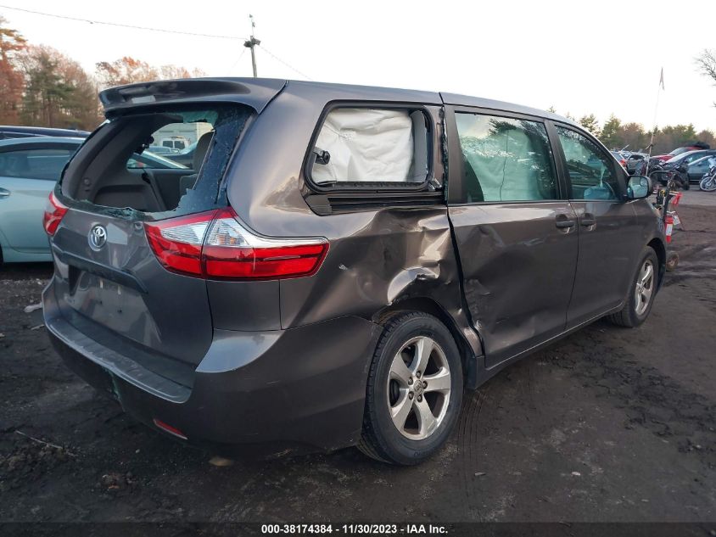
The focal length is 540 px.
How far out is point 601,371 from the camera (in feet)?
12.7

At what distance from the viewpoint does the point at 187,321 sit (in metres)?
2.11

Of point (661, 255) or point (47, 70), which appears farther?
point (47, 70)

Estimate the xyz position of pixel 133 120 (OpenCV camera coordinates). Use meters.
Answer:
(-1.22, -0.80, 2.94)

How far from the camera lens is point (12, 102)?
46.5m

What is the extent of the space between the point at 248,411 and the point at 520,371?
2403mm

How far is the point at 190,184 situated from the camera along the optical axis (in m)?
2.96

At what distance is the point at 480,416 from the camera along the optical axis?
10.5 feet

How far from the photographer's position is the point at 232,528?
2.24 m

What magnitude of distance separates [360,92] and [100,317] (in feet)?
5.34

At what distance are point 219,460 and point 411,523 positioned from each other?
103 centimetres

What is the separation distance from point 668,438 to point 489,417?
0.97 meters

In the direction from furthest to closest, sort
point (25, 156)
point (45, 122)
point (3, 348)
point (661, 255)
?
point (45, 122) → point (25, 156) → point (661, 255) → point (3, 348)

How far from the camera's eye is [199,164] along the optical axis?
2725 millimetres

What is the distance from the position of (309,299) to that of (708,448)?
2.36 metres

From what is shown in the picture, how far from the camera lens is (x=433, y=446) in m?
2.69

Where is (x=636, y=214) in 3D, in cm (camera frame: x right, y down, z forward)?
(224, -44, 435)

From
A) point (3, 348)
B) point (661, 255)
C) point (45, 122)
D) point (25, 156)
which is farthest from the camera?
point (45, 122)

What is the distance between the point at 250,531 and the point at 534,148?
9.06ft

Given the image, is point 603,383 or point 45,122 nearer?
point 603,383

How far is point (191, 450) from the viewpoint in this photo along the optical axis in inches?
111

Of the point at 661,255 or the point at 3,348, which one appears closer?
the point at 3,348

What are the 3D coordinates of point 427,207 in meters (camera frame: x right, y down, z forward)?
(0.34, -0.30, 2.63)
